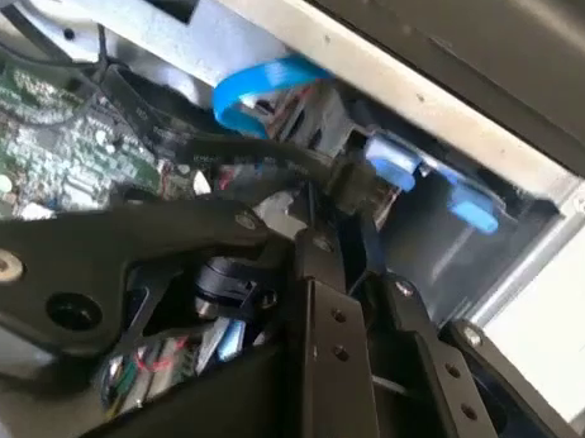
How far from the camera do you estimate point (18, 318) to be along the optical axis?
6.5 cm

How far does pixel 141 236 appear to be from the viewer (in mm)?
92

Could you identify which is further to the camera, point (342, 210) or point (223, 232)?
point (342, 210)

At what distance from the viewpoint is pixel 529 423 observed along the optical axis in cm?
9.5

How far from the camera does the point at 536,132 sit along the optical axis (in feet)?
0.43

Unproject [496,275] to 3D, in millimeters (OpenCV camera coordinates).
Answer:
(68, 19, 162)

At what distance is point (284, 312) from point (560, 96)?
92 mm

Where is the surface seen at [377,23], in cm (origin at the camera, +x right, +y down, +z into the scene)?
(2.0, -4.6, 12.0)

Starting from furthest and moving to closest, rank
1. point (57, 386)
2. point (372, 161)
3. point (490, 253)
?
1. point (490, 253)
2. point (372, 161)
3. point (57, 386)

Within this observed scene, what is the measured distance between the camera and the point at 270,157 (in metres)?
0.13

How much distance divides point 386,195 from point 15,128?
0.23 m

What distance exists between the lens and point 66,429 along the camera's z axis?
0.213 ft

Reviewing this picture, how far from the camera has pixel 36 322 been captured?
66mm

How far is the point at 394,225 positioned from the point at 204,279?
0.524 ft

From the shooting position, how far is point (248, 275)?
109mm

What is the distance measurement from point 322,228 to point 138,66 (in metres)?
0.19

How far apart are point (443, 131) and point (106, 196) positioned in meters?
0.23

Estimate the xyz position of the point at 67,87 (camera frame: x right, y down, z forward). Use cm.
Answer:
(-12.1, -7.1, 27.8)

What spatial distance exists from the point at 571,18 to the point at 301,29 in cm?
6.8

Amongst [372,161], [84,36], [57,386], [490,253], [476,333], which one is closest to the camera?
[57,386]

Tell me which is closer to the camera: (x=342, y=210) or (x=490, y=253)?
(x=342, y=210)

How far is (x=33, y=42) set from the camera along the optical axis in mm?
268
